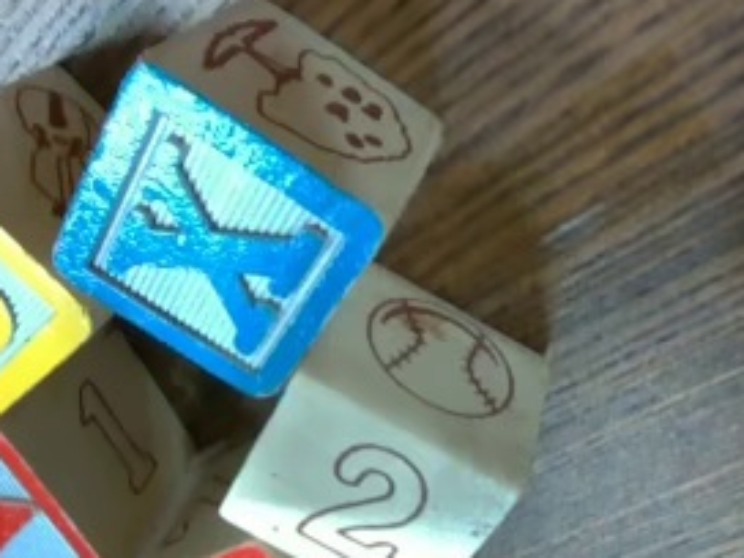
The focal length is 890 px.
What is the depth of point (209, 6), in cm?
11.2
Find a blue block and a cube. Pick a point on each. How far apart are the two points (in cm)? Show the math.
Blue block: at (220, 244), depth ≈ 9.3 cm
Cube: at (378, 488), depth ≈ 10.7 cm
Difference in the image plane ≈ 3.2 cm
Depth difference = 10.7 - 9.3 = 1.4 cm
Distance = sqrt(difference in the image plane^2 + depth difference^2) = sqrt(3.2^2 + 1.4^2) = 3.5 cm
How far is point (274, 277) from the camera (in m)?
0.094
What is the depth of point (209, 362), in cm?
10.1
